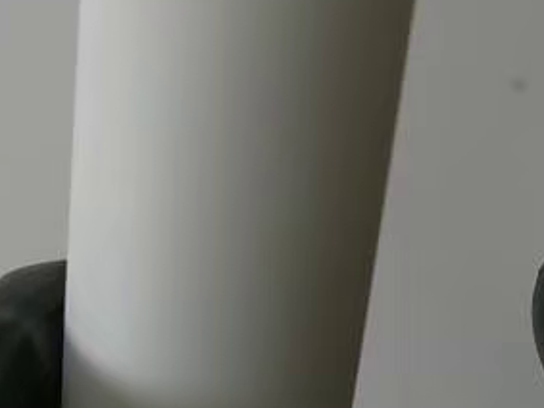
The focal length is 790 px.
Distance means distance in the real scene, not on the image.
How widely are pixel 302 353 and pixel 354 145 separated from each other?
20 mm

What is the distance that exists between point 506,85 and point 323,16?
0.505 metres

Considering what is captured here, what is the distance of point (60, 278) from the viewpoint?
0.084m

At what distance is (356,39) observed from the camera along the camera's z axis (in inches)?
2.65

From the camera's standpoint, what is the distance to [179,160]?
0.068m

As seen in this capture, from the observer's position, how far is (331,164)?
69 millimetres

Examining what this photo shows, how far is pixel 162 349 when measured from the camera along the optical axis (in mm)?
70

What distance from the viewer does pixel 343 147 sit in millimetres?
69

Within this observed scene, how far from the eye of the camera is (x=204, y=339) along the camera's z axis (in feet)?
0.227

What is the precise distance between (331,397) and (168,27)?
0.038 metres

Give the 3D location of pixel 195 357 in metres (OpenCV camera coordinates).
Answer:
(-0.007, 0.014, 0.069)

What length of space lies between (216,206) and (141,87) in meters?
0.013

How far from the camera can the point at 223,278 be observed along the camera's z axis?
0.068 meters

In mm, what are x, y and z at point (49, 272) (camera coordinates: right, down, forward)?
(-24, 7, 84)

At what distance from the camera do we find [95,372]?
73 mm

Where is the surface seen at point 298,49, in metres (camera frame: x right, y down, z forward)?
(0.002, -0.013, 0.066)
